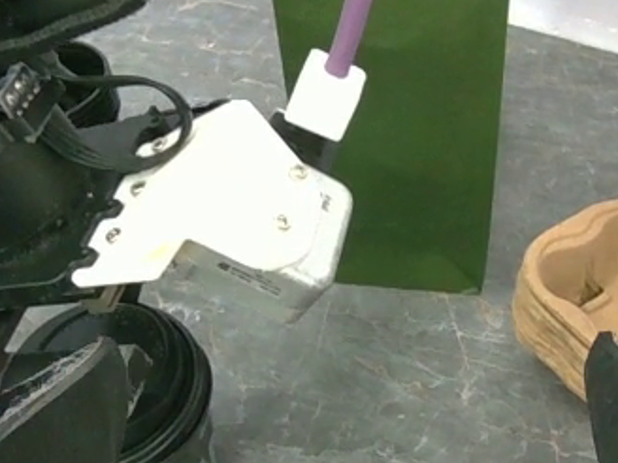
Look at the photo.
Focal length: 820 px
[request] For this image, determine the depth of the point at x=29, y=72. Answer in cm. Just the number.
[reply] 23.9
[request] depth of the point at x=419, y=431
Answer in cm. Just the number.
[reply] 45.0
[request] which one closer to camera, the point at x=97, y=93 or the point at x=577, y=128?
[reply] point at x=97, y=93
